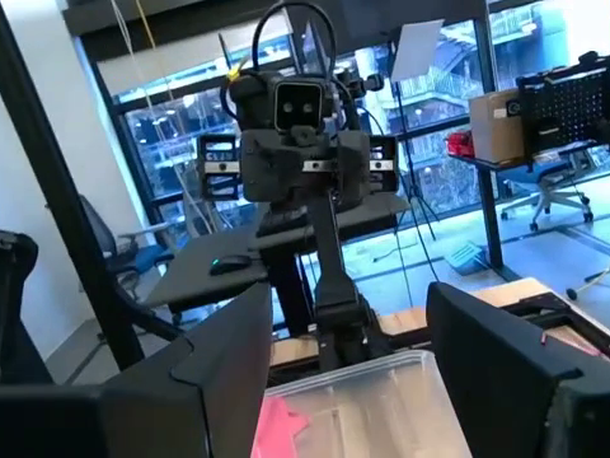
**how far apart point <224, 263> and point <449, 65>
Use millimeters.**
Around 3012 mm.

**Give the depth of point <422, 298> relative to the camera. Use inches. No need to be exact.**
Around 103 in.

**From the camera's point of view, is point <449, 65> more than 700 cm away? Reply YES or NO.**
NO.

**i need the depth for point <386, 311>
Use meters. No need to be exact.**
Around 2.58 m.

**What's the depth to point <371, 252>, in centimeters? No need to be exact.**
Around 352 cm.

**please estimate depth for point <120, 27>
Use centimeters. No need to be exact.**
Around 326 cm.

